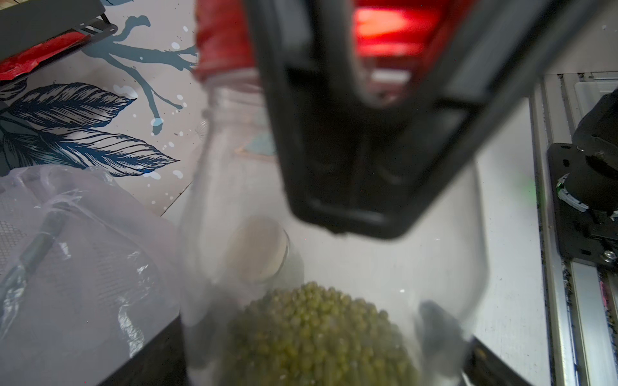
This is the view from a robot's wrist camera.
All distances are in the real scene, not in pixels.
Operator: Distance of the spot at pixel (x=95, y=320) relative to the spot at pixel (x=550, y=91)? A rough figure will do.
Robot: Best guess: 76 cm.
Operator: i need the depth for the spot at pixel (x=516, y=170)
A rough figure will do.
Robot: Its depth is about 36 cm.
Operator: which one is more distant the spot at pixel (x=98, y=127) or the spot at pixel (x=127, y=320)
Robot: The spot at pixel (x=98, y=127) is the farther one.
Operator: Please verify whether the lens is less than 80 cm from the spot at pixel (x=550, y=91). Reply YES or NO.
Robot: YES.
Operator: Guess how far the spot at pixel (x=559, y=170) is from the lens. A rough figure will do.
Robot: Somewhere near 33 cm.
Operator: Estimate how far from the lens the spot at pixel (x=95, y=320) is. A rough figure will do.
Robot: The depth is 15 cm.
